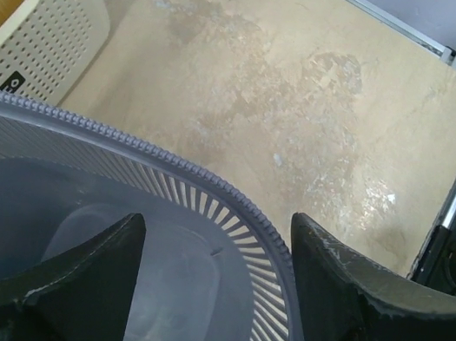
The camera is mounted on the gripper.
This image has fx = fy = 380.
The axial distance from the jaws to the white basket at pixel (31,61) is 22.8 cm.
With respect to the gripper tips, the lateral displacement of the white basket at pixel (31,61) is 19.2 cm to the left.
